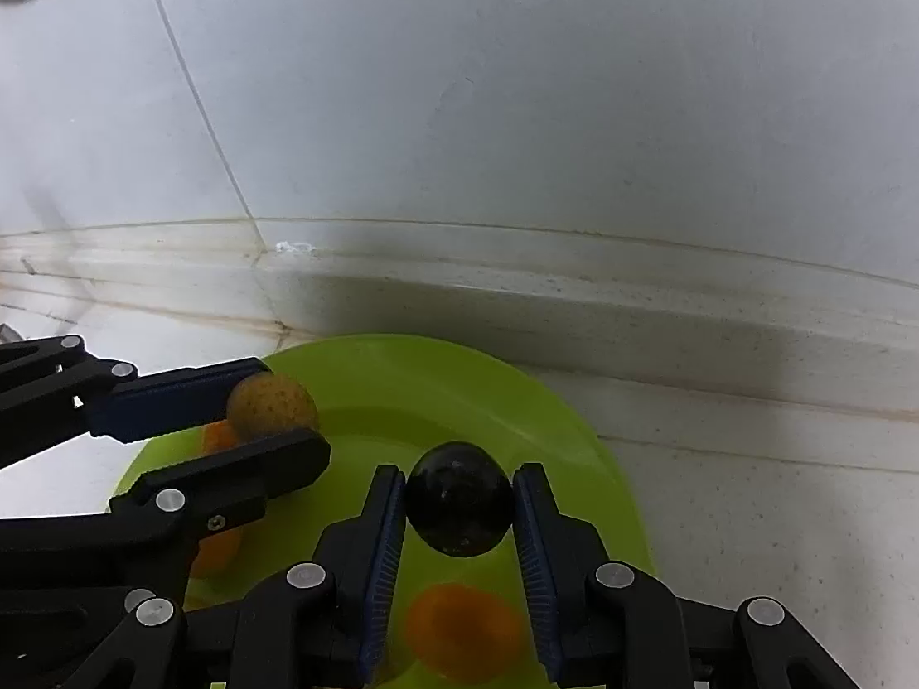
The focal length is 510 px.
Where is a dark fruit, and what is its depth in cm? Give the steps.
Pixel: (457, 491)
Endpoints: (423, 456), (494, 545)
Span in the image = √((494 - 423)² + (545 - 456)²) = 114 px
Physical span ≈ 2.6 cm
Distance from the camera = focal length × physical span / span in the image = 510 × 2.6 / 114 = 11.6 cm
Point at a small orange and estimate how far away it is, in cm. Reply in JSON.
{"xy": [461, 633], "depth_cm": 12.4}
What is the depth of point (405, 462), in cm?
19.2
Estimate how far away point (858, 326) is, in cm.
15.0
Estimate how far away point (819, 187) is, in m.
0.13
